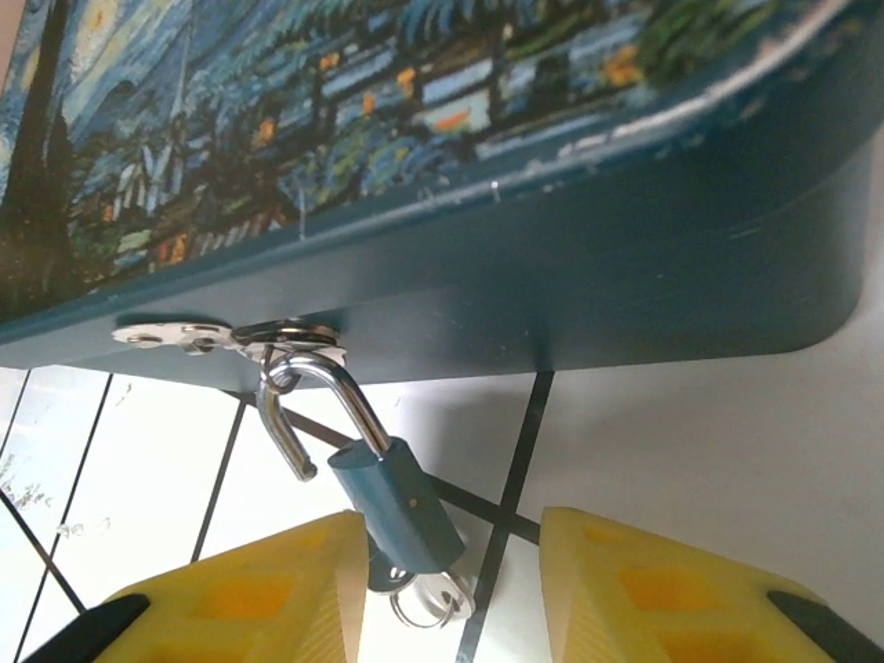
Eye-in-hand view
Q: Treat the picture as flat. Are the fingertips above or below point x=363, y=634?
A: Above
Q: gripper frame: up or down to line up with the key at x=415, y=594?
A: Down
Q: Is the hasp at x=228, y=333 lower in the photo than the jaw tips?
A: No
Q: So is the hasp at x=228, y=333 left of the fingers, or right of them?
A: Left
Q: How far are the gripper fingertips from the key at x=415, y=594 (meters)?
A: Roughly 0.04 meters
